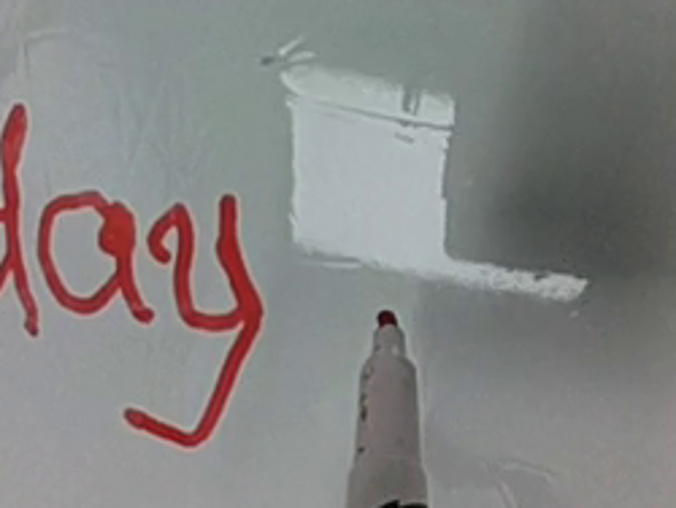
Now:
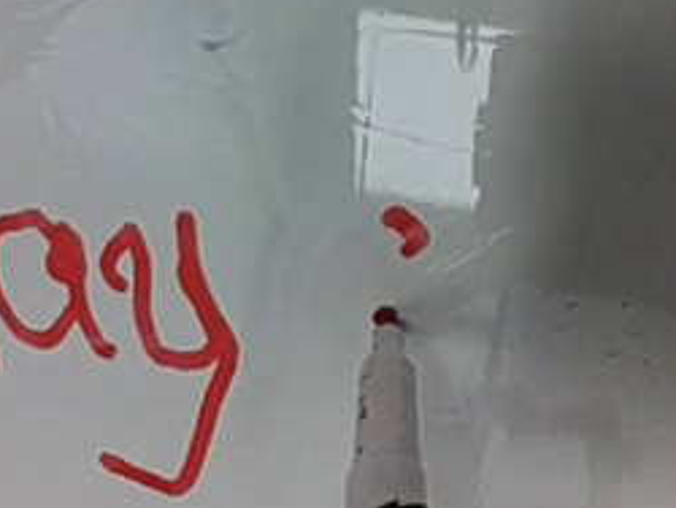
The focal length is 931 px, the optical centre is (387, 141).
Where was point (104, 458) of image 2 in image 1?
[128, 413]
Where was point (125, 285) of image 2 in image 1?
[169, 257]
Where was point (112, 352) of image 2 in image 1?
[149, 317]
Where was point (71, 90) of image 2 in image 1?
[138, 91]
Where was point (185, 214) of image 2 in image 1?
[228, 197]
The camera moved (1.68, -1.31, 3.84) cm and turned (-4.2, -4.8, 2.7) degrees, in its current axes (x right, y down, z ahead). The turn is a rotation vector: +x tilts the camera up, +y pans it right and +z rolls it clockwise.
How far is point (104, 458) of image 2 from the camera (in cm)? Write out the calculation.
In image 1: (128, 413)
Lens distortion: too large to triangulate
Depth: about 17.2 cm
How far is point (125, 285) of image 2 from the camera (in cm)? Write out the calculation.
In image 1: (169, 257)
Lens distortion: too large to triangulate
Depth: about 15.7 cm
